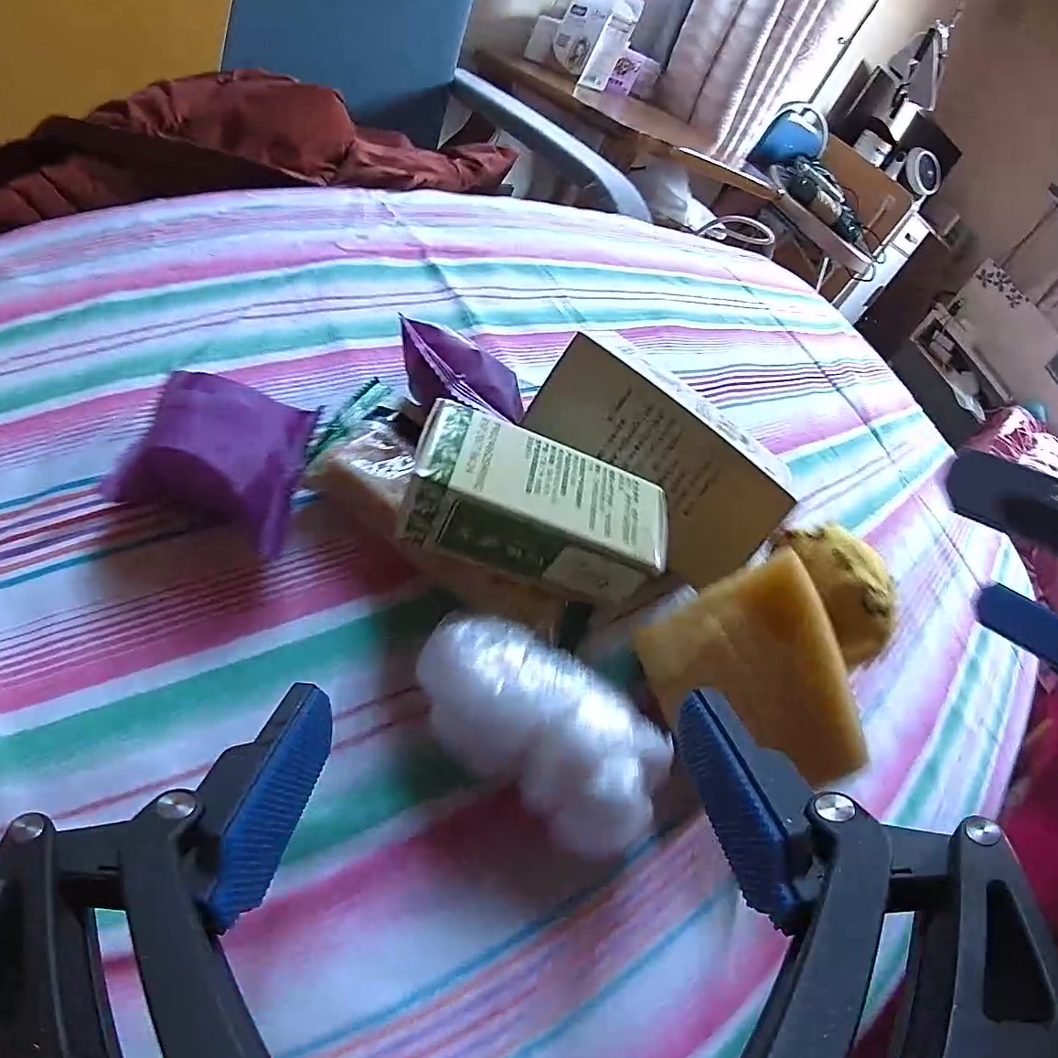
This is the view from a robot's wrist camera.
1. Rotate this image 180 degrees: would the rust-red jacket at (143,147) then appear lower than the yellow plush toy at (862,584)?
yes
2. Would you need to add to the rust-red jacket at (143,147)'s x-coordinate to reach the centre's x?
yes
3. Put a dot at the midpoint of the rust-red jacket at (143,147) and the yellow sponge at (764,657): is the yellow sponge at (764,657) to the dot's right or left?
right
